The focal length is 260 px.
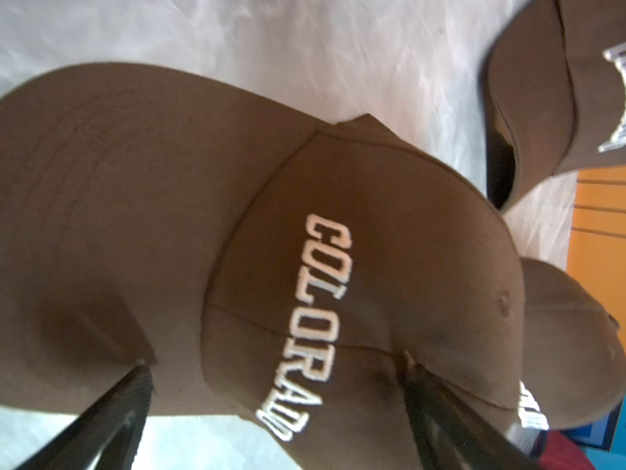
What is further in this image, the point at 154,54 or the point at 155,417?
the point at 155,417

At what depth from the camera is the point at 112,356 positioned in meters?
0.098

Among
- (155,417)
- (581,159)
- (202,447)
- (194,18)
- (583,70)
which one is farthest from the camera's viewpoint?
(581,159)

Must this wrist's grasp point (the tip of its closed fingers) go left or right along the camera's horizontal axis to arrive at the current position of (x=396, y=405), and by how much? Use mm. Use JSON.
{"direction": "right", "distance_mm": 39}

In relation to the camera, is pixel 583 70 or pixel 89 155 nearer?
pixel 89 155

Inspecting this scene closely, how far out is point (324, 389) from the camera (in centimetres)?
9.1

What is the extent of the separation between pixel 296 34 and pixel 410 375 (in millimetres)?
155

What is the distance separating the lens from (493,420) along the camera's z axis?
111 millimetres

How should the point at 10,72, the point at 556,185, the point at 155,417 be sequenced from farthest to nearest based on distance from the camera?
1. the point at 556,185
2. the point at 155,417
3. the point at 10,72

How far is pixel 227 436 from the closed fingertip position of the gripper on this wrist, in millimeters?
104

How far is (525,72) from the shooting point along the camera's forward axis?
0.741ft

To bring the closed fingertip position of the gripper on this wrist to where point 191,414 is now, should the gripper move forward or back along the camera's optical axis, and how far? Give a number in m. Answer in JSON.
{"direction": "forward", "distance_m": 0.036}

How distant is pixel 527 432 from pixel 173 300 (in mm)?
712

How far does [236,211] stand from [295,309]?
0.049m

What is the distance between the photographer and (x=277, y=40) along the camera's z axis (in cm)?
13.0

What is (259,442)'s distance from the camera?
0.580 feet

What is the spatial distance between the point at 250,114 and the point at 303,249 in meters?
0.067

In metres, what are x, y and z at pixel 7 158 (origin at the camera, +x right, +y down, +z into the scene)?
(-0.103, -0.024, 0.076)

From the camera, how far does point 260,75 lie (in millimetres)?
128

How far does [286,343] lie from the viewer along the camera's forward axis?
0.088 m

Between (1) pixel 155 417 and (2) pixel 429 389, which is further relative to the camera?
(1) pixel 155 417

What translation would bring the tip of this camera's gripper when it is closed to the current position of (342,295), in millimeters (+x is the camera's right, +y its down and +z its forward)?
(22, -30, -4)

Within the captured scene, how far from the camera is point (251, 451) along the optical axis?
0.573 feet

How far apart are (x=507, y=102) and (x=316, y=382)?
0.235 meters

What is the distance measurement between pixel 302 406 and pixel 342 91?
15.1 centimetres

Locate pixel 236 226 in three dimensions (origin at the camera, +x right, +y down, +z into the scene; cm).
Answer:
(-3.3, -0.4, 11.0)

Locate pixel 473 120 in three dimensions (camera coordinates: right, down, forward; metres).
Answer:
(0.134, -0.091, 0.241)
